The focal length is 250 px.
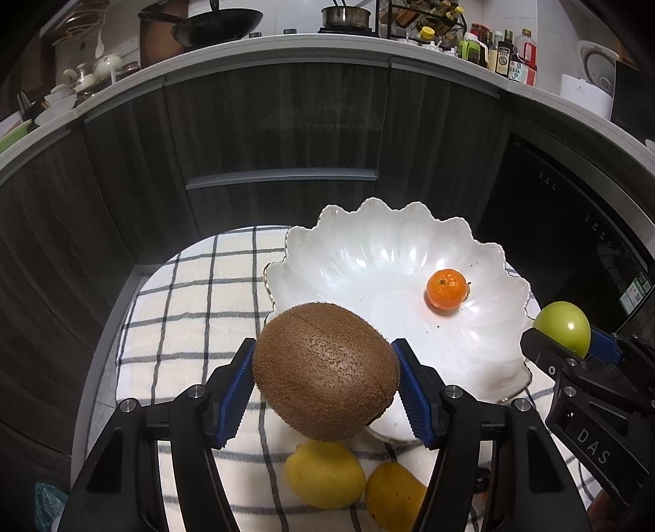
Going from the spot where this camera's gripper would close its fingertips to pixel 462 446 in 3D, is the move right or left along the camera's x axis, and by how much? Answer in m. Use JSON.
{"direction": "right", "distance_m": 0.035}

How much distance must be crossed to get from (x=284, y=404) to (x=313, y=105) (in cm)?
66.2

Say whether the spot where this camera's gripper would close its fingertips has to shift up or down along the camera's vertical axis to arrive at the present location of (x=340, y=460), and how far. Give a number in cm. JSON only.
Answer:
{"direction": "down", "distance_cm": 9.1}

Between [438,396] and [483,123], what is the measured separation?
0.813 metres

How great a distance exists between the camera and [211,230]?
0.799 metres

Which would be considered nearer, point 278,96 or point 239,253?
point 239,253

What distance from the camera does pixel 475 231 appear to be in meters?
0.807

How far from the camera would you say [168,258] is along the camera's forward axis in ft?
2.866

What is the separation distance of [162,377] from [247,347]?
19.5 cm

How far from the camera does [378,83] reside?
48.6 centimetres

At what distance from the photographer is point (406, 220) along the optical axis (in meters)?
0.322

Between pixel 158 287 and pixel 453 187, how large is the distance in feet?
2.732

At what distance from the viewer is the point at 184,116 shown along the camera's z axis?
0.501 m

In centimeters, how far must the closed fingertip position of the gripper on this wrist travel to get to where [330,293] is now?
16.1

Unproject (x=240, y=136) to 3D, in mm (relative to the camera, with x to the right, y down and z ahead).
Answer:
(-230, -386, 578)

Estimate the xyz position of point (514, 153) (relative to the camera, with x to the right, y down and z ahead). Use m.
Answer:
(0.562, -0.371, 0.519)

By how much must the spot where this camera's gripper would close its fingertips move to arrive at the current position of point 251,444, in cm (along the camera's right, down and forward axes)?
(-6.5, 11.2, 5.0)

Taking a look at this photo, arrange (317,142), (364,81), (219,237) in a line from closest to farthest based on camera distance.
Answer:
(219,237)
(364,81)
(317,142)

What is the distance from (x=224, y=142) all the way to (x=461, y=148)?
69.1 centimetres

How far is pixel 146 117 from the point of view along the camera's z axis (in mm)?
471

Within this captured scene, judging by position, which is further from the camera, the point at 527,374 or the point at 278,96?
the point at 278,96

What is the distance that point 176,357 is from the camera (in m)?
0.232

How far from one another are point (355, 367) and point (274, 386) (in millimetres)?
30

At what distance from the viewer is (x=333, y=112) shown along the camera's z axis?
54.8 centimetres

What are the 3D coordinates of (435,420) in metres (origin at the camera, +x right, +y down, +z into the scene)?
(0.033, 0.042, 0.061)

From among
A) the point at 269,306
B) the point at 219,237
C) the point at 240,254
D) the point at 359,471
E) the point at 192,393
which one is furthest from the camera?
the point at 219,237

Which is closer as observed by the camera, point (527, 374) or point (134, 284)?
point (527, 374)
